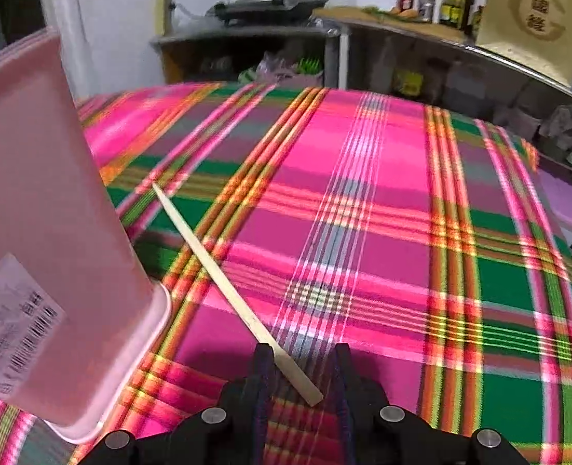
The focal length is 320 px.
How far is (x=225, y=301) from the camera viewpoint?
6.10 inches

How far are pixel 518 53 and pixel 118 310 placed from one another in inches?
39.07

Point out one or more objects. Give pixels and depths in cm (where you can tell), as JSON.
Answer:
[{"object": "single wooden chopstick", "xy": [229, 290], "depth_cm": 16.0}, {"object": "holder", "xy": [22, 248]}]

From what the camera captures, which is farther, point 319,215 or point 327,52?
point 327,52

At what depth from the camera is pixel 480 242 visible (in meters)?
0.175

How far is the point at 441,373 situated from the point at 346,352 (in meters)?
0.052

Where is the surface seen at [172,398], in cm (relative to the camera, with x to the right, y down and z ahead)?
(-5.1, 7.1, 12.0)

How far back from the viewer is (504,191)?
0.694 feet

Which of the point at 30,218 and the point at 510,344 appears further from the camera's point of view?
the point at 510,344

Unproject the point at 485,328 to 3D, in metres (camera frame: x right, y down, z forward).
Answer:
(0.101, 0.046, 0.133)

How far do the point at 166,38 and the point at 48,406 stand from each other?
1.276 meters

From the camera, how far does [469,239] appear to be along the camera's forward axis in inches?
6.97

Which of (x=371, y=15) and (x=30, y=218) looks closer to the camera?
(x=30, y=218)

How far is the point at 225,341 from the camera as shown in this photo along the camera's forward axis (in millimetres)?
140

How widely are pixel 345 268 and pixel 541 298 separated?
0.399 ft

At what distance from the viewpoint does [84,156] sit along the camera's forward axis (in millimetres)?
92

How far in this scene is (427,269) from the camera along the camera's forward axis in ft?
0.532

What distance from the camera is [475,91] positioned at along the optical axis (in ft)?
3.169
